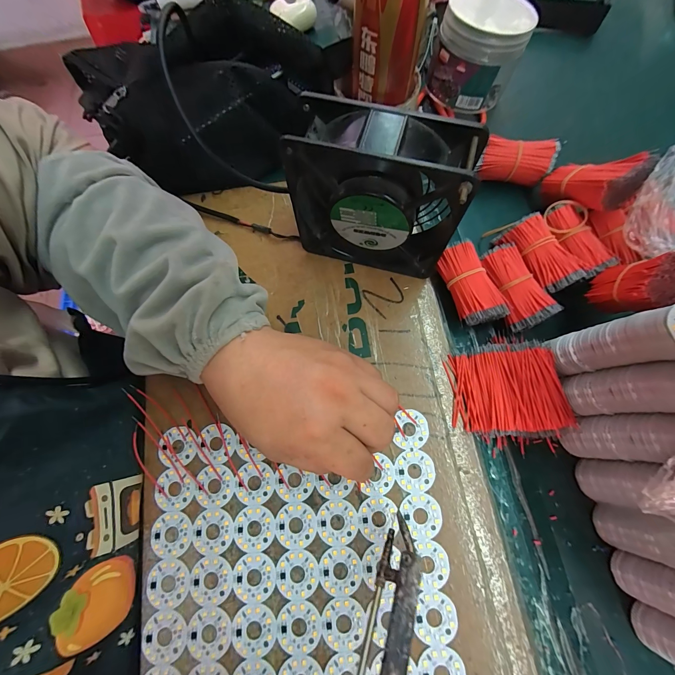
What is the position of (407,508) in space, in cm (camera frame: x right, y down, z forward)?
(5.2, 12.7, 22.7)

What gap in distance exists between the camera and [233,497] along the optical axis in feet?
0.762

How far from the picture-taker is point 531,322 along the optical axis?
24.3 cm

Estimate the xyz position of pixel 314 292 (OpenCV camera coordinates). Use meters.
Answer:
(-0.021, -0.041, 0.280)

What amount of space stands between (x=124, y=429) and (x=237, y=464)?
8.9 cm

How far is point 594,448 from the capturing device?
217 millimetres

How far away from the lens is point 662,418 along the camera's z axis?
7.16 inches

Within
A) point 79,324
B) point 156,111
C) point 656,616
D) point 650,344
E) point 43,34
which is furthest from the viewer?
point 43,34

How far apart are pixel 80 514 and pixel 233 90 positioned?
0.354 metres

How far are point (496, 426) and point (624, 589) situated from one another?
0.435 ft

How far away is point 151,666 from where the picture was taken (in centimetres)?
20.5

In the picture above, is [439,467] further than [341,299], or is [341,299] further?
[341,299]

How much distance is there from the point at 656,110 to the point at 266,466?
0.543 m

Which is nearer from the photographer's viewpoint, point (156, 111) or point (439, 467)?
point (439, 467)

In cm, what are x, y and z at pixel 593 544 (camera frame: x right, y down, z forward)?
(18.6, 15.0, 22.1)

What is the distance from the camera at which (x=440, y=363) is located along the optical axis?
258 millimetres

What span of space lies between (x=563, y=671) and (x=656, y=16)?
728 mm

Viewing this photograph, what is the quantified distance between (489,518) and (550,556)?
0.049 m

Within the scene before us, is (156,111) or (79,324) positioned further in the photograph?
(79,324)

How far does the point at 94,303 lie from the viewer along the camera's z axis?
229 mm

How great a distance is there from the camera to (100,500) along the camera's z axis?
0.200 metres

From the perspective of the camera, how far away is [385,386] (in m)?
0.201

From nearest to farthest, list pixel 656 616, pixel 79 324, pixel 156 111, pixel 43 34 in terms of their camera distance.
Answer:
pixel 656 616 < pixel 156 111 < pixel 79 324 < pixel 43 34
